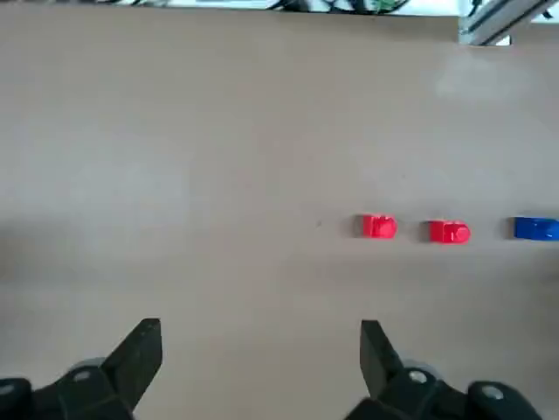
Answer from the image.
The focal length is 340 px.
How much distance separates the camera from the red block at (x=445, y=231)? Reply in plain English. About 492 mm.
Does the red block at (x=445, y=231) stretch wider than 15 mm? Yes.
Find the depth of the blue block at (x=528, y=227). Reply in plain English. I'd say 527 mm.
